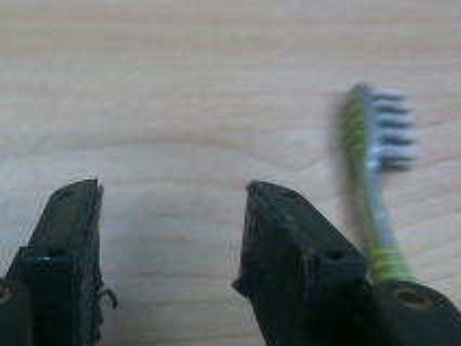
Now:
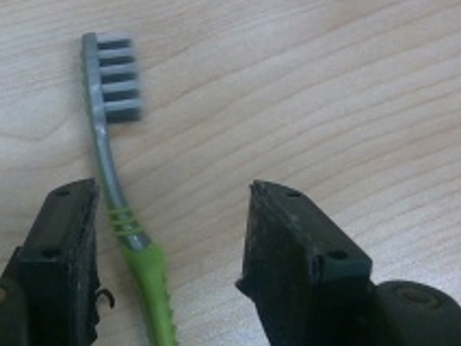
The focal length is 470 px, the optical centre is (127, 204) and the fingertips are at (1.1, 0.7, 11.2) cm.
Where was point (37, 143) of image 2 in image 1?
[294, 173]
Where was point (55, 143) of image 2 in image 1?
[311, 176]
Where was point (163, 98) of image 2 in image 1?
[444, 154]
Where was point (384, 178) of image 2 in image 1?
out of view
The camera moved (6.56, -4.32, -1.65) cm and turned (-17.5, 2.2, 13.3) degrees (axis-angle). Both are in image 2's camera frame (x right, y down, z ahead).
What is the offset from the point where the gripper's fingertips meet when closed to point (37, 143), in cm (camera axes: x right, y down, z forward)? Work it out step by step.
Match in image 1: (294, 173)
Lens distortion: small
With the camera's turn undone = (294, 173) rotated by (17.5, -2.2, -13.3) degrees = (257, -16)
Parallax in x = 257 - 37 = 220 px
Pixels from centre = 257 - 127 = 130 px
Depth = (focal length · move right - pixels from centre · move ahead) / parallax = (470 · 6.56 - 130 · (-1.65)) / 220 = (3083.2 - (-214.5)) / 220 = 3297.7 / 220 = 15.0 cm
Right of the camera = (x - centre x) · depth / focal length = (37 - 127) · 15.0 / 470 = -2.9 cm
Down from the camera = (y - centre y) · depth / focal length = (143 - 204) · 15.0 / 470 = -1.9 cm
From the fingertips = (right, down, depth) - fingertips = (-2.9, -1.9, 15.0) - (1.1, 0.7, 11.2) = (-4.0, -2.6, 3.8) cm
Would the fingertips close on that exact spot? no
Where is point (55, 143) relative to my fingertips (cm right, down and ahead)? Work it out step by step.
Match in image 1: (311, 176)
Lens distortion: small
With the camera's turn undone = (311, 176) rotated by (17.5, -2.2, -13.3) degrees = (275, -17)
Parallax in x = 275 - 55 = 220 px
Pixels from centre = 275 - 127 = 148 px
Depth = (focal length · move right - pixels from centre · move ahead) / parallax = (470 · 6.56 - 148 · (-1.65)) / 220 = (3083.2 - (-244.2)) / 220 = 3327.4 / 220 = 15.1 cm
Right of the camera = (x - centre x) · depth / focal length = (55 - 127) · 15.1 / 470 = -2.3 cm
Down from the camera = (y - centre y) · depth / focal length = (143 - 204) · 15.1 / 470 = -2.0 cm
From the fingertips = (right, down, depth) - fingertips = (-2.3, -2.0, 15.1) - (1.1, 0.7, 11.2) = (-3.4, -2.7, 3.9) cm
Would the fingertips close on that exact spot? no
